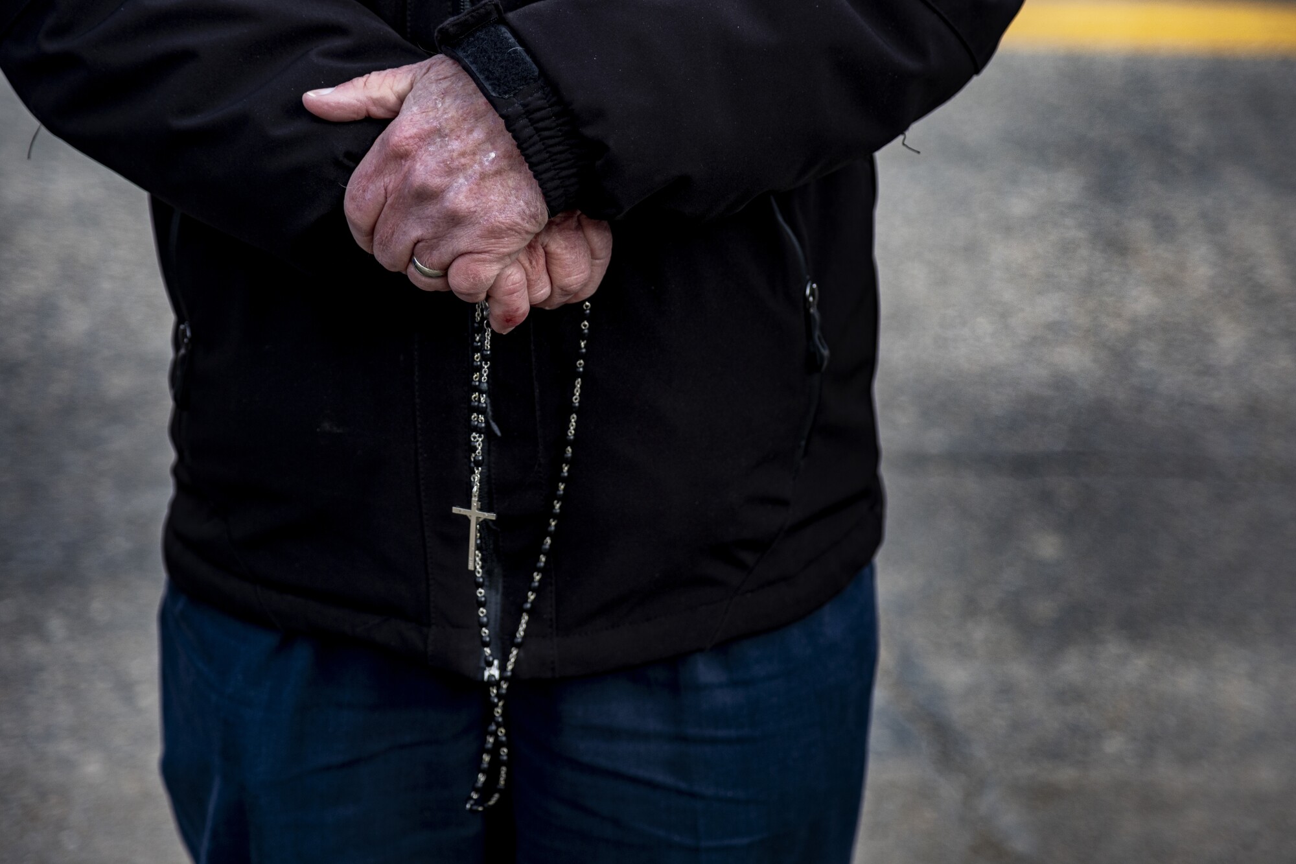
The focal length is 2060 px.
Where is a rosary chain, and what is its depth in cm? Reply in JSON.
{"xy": [479, 580], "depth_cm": 113.7}
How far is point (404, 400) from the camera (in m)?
1.112
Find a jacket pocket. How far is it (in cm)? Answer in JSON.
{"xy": [811, 330], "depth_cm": 116.0}
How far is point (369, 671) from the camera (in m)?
1.162
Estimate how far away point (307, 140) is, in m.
1.034
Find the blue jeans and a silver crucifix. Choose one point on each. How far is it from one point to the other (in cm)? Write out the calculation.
Blue jeans: pixel (569, 747), depth ≈ 115.8 cm
Silver crucifix: pixel (472, 527), depth ≈ 111.5 cm
Offset across the image ≈ 13.6 cm
Depth offset = 115.8 − 111.5 = 4.3 cm
Distance = √(offset across the image² + depth offset²) = √(13.6² + 4.3²) = 14.3 cm
